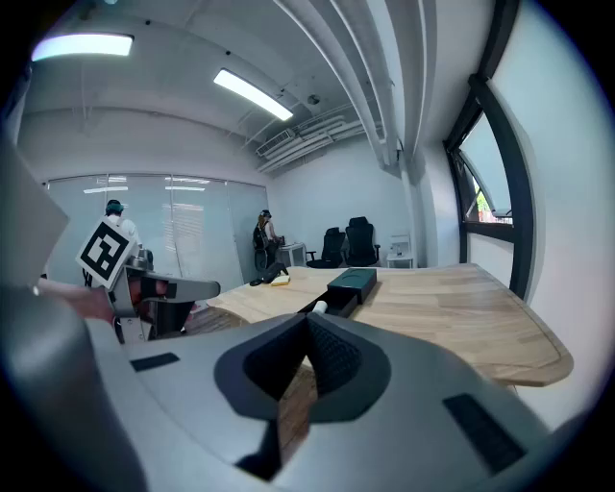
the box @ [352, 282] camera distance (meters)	0.58
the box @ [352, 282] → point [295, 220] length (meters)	3.00
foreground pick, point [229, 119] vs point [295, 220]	point [229, 119]
